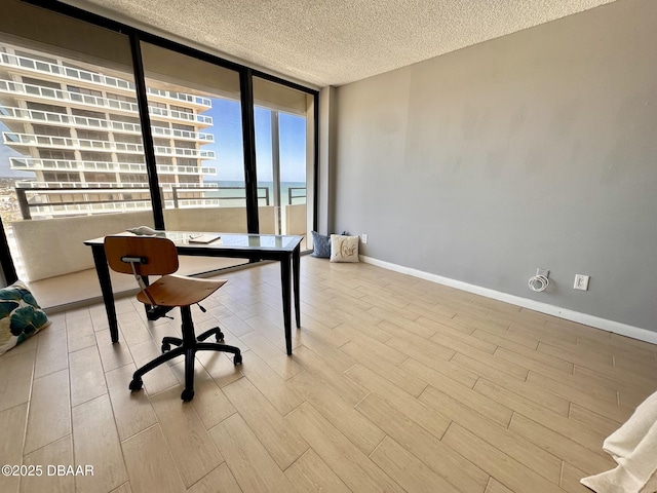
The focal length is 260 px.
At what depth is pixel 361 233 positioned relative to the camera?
151 inches

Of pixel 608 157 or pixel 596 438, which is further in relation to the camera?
pixel 608 157

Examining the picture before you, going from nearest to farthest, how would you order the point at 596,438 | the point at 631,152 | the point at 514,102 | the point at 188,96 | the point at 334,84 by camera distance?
the point at 596,438 < the point at 631,152 < the point at 514,102 < the point at 188,96 < the point at 334,84

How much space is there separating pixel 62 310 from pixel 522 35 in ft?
15.1

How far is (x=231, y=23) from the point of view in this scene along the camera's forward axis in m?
2.23

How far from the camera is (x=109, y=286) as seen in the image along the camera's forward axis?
1822mm

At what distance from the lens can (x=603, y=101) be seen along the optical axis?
6.48ft

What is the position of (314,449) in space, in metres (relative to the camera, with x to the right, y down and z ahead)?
(-0.06, 0.90, 1.16)

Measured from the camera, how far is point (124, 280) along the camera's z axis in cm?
271

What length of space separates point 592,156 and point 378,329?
2.18 metres

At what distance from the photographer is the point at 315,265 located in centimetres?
364

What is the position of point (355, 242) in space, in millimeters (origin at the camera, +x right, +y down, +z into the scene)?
(397, -52, 3807)

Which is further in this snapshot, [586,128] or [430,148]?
[430,148]

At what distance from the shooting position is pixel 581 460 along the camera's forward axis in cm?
114

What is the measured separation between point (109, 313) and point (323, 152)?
3188 mm

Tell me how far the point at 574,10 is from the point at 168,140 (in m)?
3.63

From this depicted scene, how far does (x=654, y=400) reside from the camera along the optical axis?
108 centimetres

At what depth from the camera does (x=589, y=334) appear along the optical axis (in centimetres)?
211

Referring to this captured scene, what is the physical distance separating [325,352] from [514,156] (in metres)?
2.42

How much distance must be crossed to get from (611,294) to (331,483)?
257 cm

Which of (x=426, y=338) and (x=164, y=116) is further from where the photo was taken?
(x=164, y=116)

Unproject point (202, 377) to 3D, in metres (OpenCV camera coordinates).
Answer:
(-0.75, 0.79, 1.56)

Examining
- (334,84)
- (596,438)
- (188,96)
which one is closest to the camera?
(596,438)
